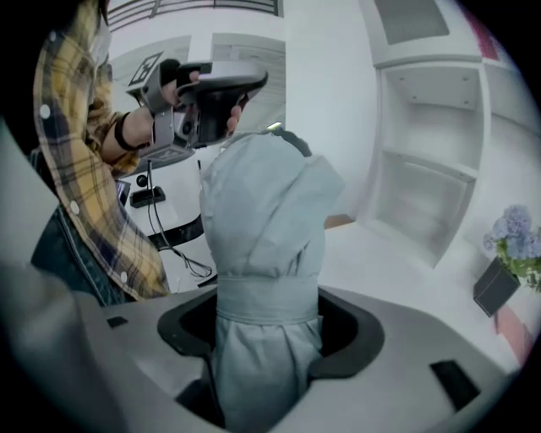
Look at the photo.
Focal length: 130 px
The difference in camera distance, the point at x=172, y=266 minus the point at x=234, y=306, is 462 mm.
Relative to the camera, the point at x=352, y=213 is deeper than the point at x=169, y=217 by 132 mm.
The point at x=239, y=246 appears at a camera distance of 74 mm.
From the lens, the umbrella @ x=263, y=221 is about 73 mm away.
The distance of the point at x=352, y=213 from the umbrella @ x=263, y=221 is about 730 mm.
